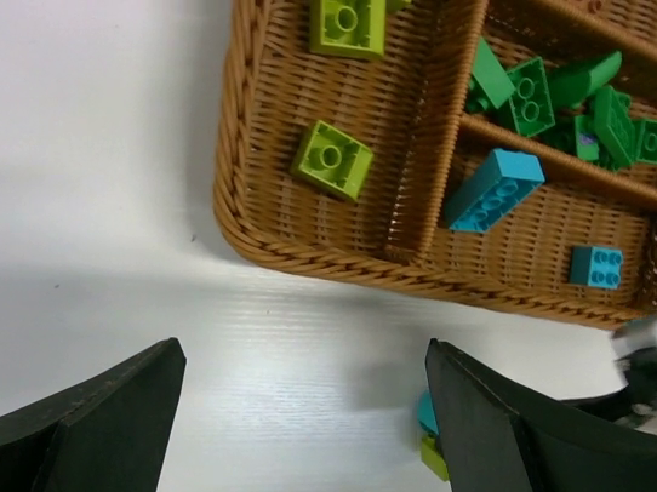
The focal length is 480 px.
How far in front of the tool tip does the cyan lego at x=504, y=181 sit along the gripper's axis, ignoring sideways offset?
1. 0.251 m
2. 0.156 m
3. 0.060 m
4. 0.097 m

2

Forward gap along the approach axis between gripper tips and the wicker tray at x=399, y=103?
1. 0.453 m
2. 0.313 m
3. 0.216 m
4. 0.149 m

3

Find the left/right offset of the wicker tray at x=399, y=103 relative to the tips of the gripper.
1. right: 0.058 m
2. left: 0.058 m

1

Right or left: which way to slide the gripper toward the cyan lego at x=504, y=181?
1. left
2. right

2

